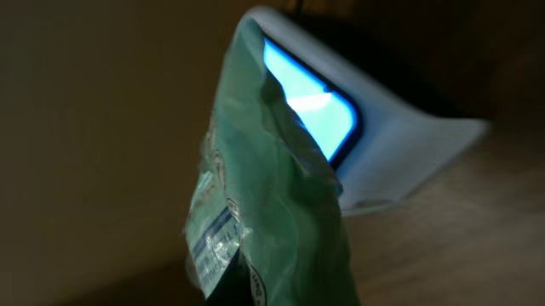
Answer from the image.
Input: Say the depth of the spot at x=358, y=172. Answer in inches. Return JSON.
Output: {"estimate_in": 5.6}
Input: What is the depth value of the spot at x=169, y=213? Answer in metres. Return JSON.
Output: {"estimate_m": 0.497}
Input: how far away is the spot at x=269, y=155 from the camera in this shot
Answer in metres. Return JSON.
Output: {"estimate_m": 0.080}
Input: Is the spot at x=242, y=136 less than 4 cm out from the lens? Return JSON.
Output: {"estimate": false}
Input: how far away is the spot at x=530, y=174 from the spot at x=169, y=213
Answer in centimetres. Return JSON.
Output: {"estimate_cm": 48.8}
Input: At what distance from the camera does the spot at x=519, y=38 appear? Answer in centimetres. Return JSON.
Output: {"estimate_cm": 12.4}
